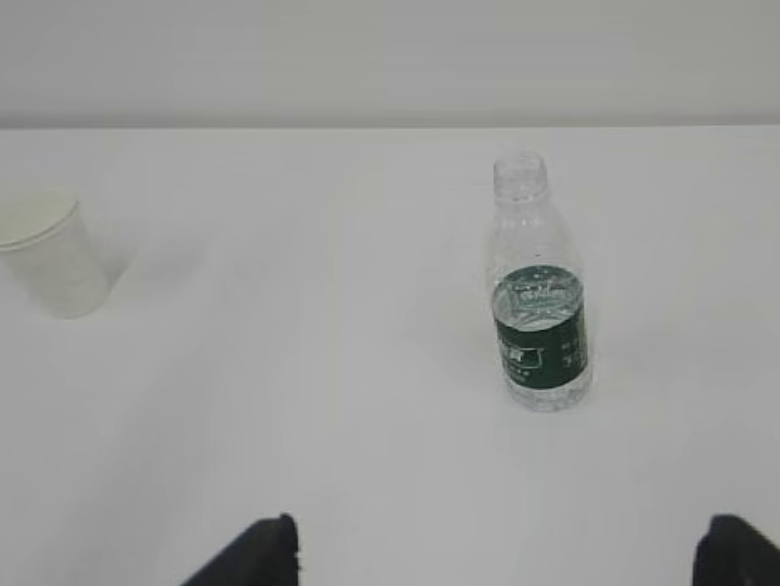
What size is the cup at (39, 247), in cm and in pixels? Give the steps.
Actual size ~ 9.6 cm
Endpoints: (20, 196), (65, 316)
Apparent size = sqrt((65 - 20)**2 + (316 - 196)**2) = 128 px
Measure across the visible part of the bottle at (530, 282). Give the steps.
Actual size ~ 5.7 cm
Endpoints: (487, 287), (582, 277)
Apparent size = sqrt((582 - 487)**2 + (287 - 277)**2) = 96 px
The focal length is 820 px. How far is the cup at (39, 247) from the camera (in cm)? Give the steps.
Depth = focal length * actual size / apparent size = 820 * 9.6 / 128 = 61.5 cm
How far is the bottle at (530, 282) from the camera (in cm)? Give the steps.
Depth = focal length * actual size / apparent size = 820 * 5.7 / 96 = 48.7 cm
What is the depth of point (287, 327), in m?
0.63
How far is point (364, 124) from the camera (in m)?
0.84
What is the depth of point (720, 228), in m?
0.66
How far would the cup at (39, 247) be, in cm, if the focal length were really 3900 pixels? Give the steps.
Depth = focal length * actual size / apparent size = 3900 * 9.6 / 128 = 292.5 cm
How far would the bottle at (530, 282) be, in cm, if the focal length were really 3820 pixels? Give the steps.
Depth = focal length * actual size / apparent size = 3820 * 5.7 / 96 = 226.8 cm
